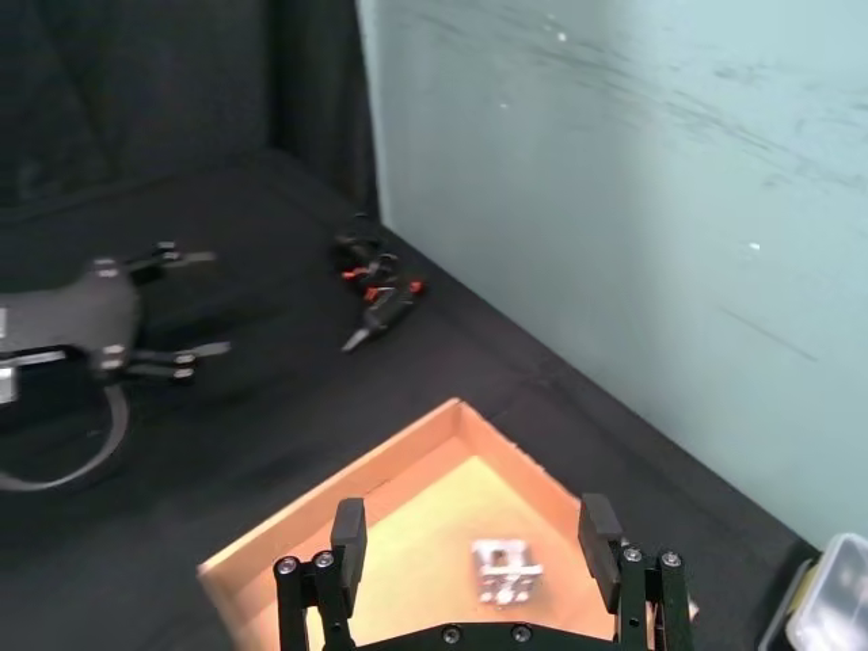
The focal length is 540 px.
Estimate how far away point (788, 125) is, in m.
0.495
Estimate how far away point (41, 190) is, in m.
0.728
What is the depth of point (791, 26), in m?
0.466
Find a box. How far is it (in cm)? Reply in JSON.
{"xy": [427, 543], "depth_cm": 35.6}
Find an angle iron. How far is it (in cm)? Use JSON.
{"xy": [505, 571], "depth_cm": 30.6}
